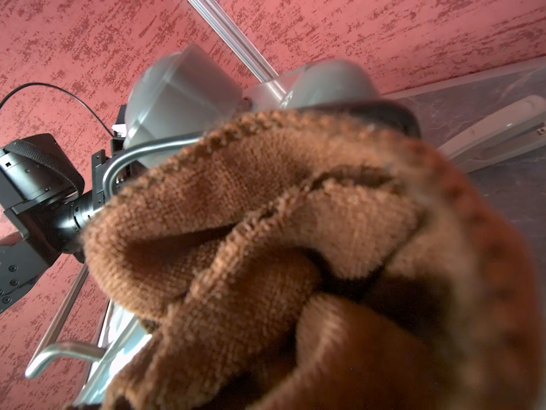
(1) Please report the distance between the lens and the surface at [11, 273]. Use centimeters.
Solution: 19.6
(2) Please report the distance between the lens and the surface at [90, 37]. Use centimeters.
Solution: 44.1
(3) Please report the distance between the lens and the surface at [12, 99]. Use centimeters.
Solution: 39.2
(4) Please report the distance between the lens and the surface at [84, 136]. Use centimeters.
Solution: 46.1
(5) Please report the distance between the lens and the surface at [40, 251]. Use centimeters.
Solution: 20.9
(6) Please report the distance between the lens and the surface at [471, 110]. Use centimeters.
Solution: 35.0
